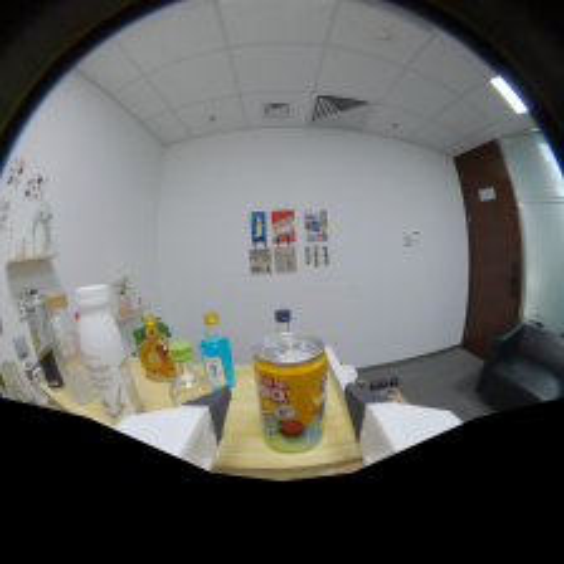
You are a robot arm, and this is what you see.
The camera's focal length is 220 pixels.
Input: What is the depth value of the surface at 290,154?
Output: 183.9 centimetres
Input: How far away does the dark blue cap sit from the point where this was shot? It may not be in the frame, in which case answer "none".
Output: 25.0 centimetres
Input: Find a pale yellow table and give the pixel. It may not be in the frame, in which case answer "none".
Output: 245,459
Input: From the camera, how far is the orange-yellow bottle @ 154,351? It may not be in the frame, in which case answer "none".
Output: 25.1 centimetres
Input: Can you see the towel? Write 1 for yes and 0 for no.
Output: 0
